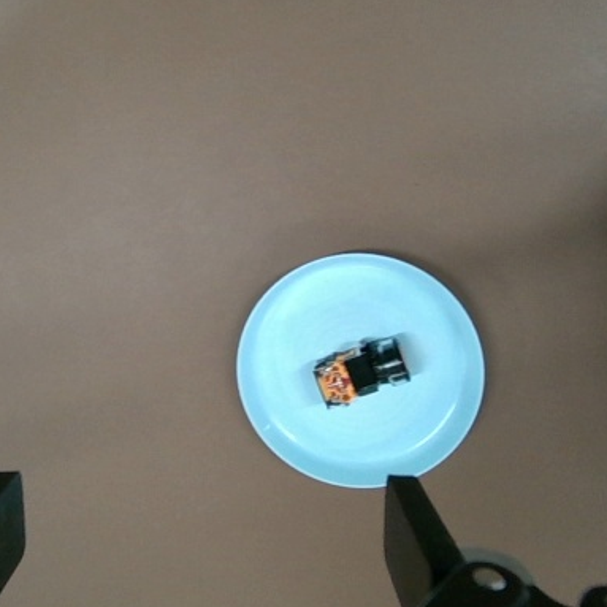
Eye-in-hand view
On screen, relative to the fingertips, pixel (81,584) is lower.
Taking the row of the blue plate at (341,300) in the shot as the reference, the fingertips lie below it.
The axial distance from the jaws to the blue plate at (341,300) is 12.3 inches.
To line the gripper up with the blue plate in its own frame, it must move 0.7 inches up.
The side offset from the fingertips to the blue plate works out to 3.4 inches right.
